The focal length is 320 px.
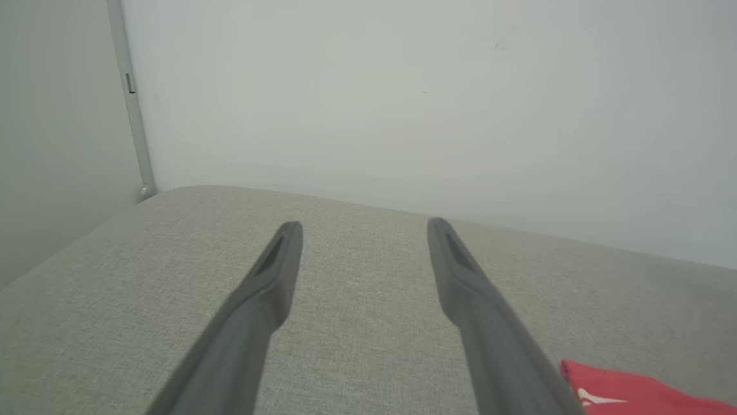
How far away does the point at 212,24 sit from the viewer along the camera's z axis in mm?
556

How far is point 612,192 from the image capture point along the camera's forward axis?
59.6 cm

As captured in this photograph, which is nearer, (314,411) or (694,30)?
(314,411)

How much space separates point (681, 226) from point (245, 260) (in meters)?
0.816

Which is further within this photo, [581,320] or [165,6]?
[165,6]

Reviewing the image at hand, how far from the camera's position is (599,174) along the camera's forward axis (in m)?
0.583

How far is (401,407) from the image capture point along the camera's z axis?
21.2 cm

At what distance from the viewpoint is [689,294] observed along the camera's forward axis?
1.184 feet

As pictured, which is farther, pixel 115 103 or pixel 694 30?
pixel 115 103

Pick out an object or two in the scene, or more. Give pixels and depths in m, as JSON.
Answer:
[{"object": "garment", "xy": [646, 404], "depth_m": 0.213}]

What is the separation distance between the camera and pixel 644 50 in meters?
0.485

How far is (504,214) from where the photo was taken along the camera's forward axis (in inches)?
25.23

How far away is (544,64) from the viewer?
51.6 centimetres

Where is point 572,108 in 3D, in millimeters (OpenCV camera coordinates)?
(359, -174, 540)

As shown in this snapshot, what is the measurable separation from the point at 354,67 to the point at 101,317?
1.609 ft

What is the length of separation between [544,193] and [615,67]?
0.795ft

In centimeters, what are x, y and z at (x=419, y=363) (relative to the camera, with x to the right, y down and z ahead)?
(3.9, 12.0, 24.1)

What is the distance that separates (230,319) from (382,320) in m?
0.222
